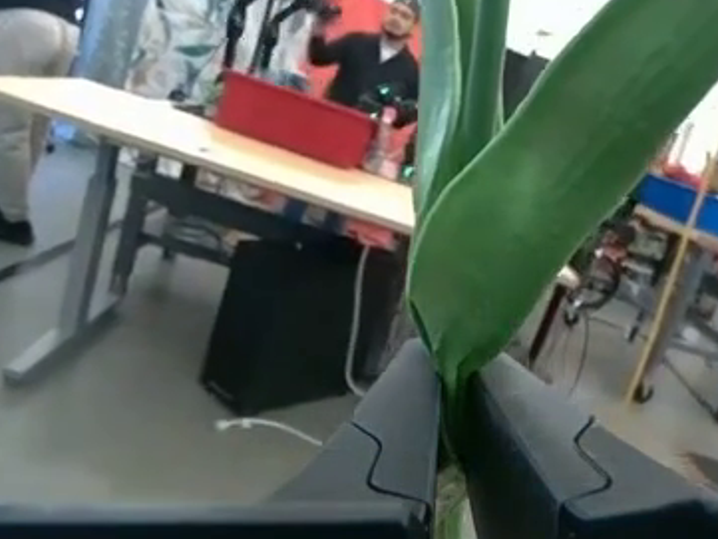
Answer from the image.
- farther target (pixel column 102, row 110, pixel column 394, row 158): pixel column 394, row 158
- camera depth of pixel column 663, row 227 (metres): 3.17
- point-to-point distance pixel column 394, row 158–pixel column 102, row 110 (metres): 1.20
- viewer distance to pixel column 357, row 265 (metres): 2.32
